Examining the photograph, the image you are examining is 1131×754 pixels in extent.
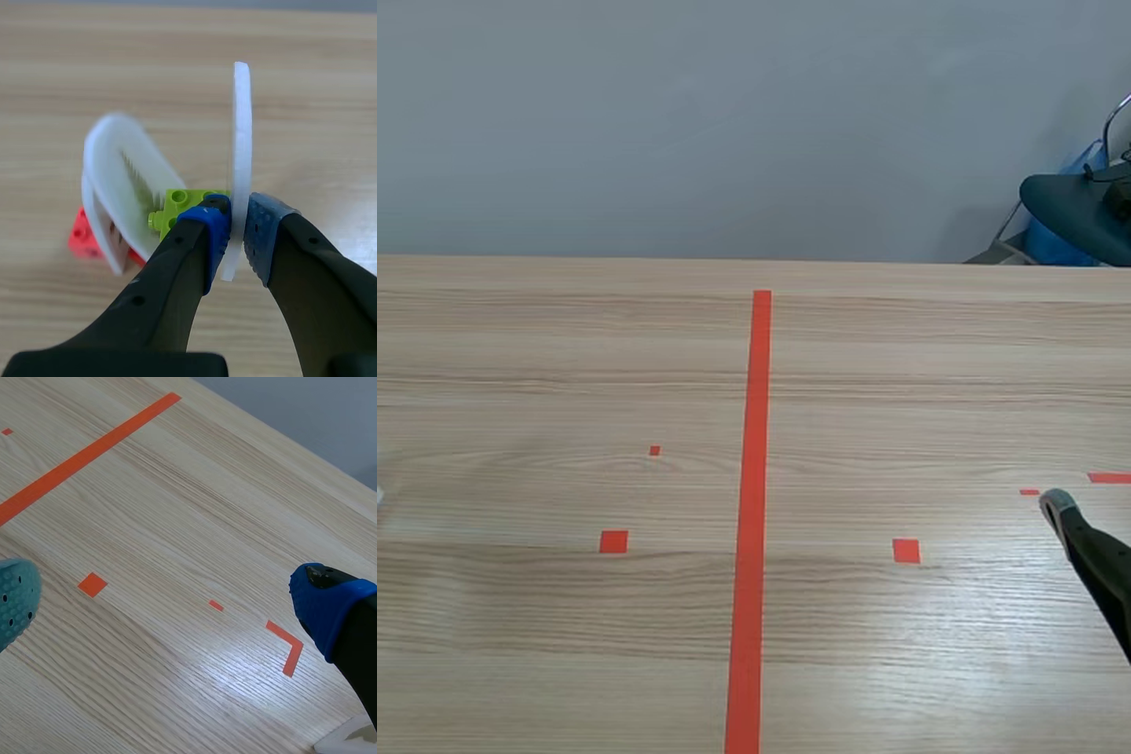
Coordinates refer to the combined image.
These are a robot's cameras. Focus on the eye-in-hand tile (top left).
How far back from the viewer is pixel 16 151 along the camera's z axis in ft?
0.949

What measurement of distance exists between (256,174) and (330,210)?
67 millimetres

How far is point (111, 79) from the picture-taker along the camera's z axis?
0.346 meters

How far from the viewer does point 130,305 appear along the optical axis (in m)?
0.081

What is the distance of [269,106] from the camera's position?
1.029 ft

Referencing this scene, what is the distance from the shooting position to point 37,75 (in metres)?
0.355

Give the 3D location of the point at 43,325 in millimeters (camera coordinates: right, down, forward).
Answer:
(-92, 87, 201)

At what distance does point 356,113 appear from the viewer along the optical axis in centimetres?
30.4

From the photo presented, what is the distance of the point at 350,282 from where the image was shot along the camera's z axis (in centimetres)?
8.3

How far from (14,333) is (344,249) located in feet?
0.755

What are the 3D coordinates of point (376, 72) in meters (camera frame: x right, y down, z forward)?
(0.219, -0.135, 0.343)

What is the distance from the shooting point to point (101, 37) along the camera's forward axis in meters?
0.396

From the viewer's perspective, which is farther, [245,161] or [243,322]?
[243,322]

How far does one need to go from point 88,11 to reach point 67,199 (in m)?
0.312

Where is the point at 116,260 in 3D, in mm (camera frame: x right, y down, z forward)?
(-47, 48, 206)

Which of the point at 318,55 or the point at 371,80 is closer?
the point at 371,80

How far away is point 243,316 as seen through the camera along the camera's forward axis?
196 millimetres

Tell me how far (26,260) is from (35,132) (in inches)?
5.18

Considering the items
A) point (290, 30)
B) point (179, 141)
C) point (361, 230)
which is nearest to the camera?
point (361, 230)

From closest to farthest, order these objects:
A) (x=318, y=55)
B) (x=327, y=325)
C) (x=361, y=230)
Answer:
(x=327, y=325), (x=361, y=230), (x=318, y=55)

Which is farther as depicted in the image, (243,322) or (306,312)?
(243,322)

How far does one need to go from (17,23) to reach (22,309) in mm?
380

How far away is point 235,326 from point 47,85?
1.010ft
